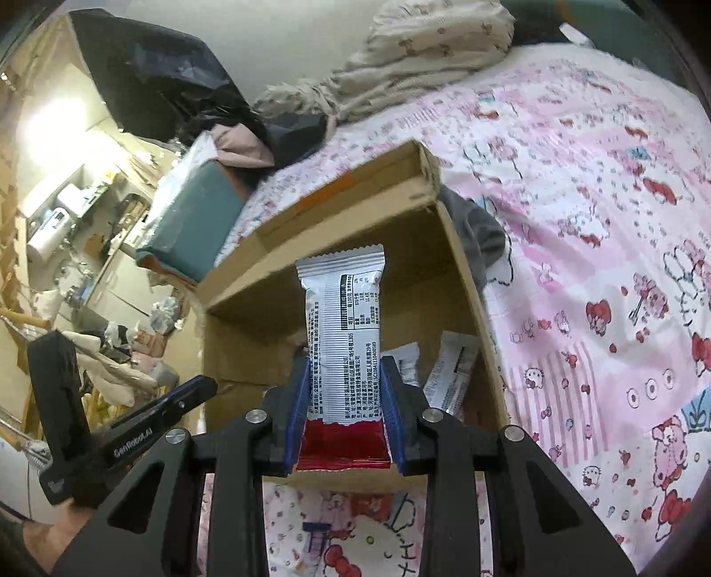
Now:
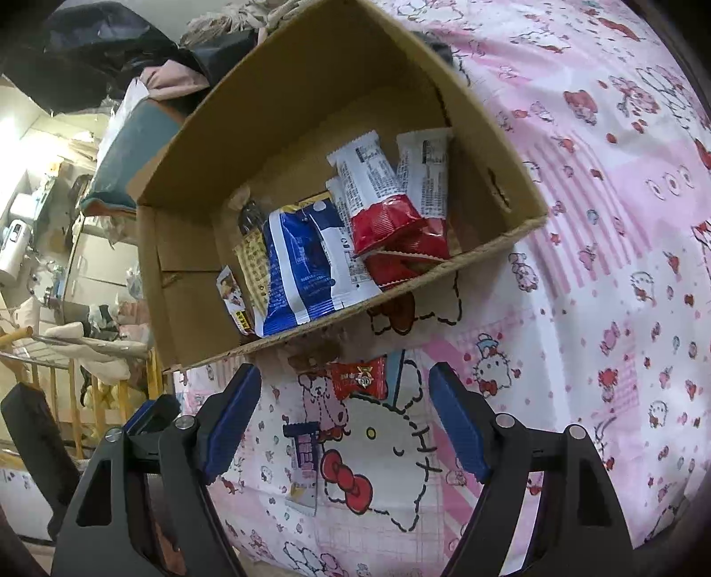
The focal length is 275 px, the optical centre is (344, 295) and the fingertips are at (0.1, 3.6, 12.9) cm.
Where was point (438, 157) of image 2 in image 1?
[467, 368]
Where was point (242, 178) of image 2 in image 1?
[303, 319]
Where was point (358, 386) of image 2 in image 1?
[369, 510]
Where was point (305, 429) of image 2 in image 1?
[320, 528]
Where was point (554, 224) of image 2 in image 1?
[539, 425]
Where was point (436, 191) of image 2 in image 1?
[455, 399]
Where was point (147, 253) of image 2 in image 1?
[210, 360]
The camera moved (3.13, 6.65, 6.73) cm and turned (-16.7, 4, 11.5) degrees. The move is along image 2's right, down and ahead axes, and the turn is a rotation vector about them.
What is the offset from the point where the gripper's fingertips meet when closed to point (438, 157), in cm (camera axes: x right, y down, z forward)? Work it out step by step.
Match in image 1: (467, 368)
Lens distortion: too large to triangulate
Estimated depth ≈ 15.7 cm
Right of the camera ≈ 6.2 cm
Down from the camera ≈ -9.1 cm
Offset = (right, down, depth) − fingertips = (6.2, -9.1, 15.7) − (0.1, 3.6, 12.9) = (6.1, -12.7, 2.8) cm
If I closed now, would that point be between the fingertips? no
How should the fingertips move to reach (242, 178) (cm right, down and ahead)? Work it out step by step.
Match in image 1: (303, 319)
Lens distortion: too large to triangulate
Estimated depth ≈ 25.8 cm
Right of the camera ≈ -10.8 cm
Down from the camera ≈ -12.5 cm
Offset = (right, down, depth) − fingertips = (-10.8, -12.5, 25.8) − (0.1, 3.6, 12.9) = (-10.9, -16.1, 12.9) cm
If I closed now, would that point be between the fingertips? no
